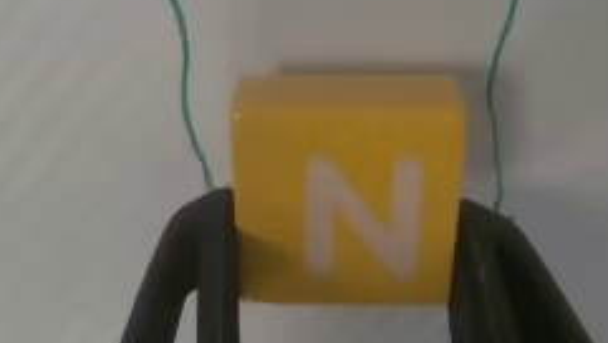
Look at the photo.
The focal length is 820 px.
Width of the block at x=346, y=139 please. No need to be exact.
3cm.
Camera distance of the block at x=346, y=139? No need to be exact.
11cm.
